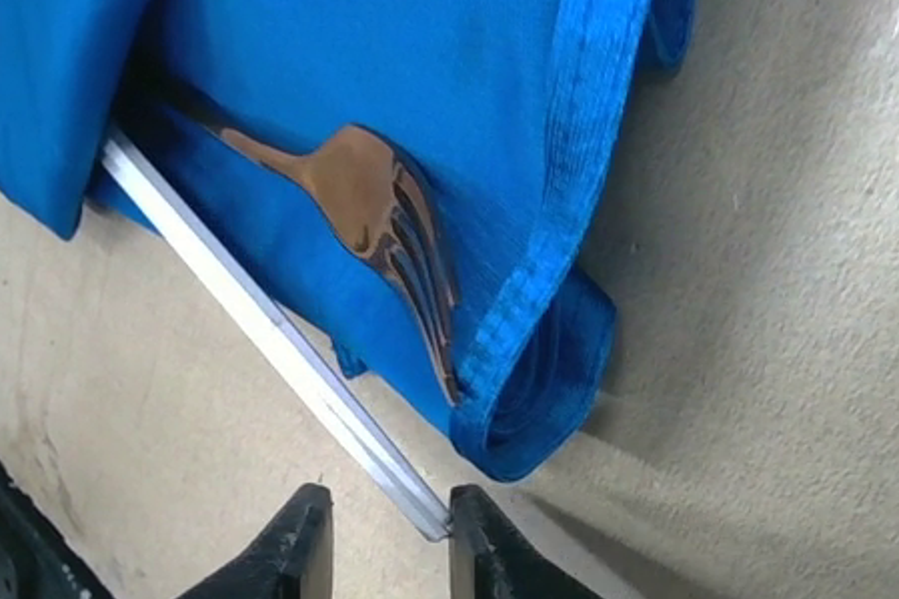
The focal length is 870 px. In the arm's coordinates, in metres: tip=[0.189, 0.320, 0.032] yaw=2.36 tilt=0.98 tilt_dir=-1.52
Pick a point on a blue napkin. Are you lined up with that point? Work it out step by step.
Blue napkin: pixel (461, 33)
Where the gripper would land if lowered vertically: (418, 491)
Error right in the picture ≈ 0.012 m
Error up in the picture ≈ 0.073 m
Picture right, in the arm's axes = (cos(yaw), sin(yaw)) = (cos(2.36), sin(2.36)) = (-0.710, 0.704)
Picture up, in the arm's axes = (-sin(yaw), cos(yaw)) = (-0.704, -0.710)
Move = error right × picture right + error up × picture up = 0.012 × (-0.710, 0.704) + 0.073 × (-0.704, -0.710) = (-0.060, -0.043) m
Target = tip + move = (0.189, 0.320) + (-0.060, -0.043) = (0.129, 0.277) m
Length of the move = √((-0.060)² + (-0.043)²) = 0.074 m
Lined up (within 0.02 m)? 0.074 ≥ 0.02, so no
